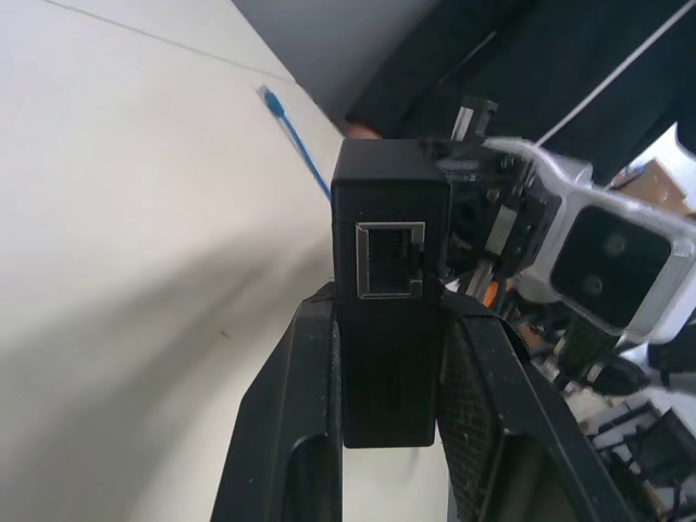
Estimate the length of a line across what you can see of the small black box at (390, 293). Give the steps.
True size ≈ 2.0 cm
Opposite edges: (337, 293), (440, 293)
Apparent size = 440 - 337 = 103 px
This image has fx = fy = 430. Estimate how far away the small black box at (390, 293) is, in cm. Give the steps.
Depth = focal length · true size / apparent size = 430 · 2.0 / 103 = 8.3 cm
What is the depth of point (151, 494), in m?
0.135
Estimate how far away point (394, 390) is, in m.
0.091
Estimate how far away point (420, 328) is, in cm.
8.7
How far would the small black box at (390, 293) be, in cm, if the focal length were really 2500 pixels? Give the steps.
Depth = focal length · true size / apparent size = 2500 · 2.0 / 103 = 48.5 cm
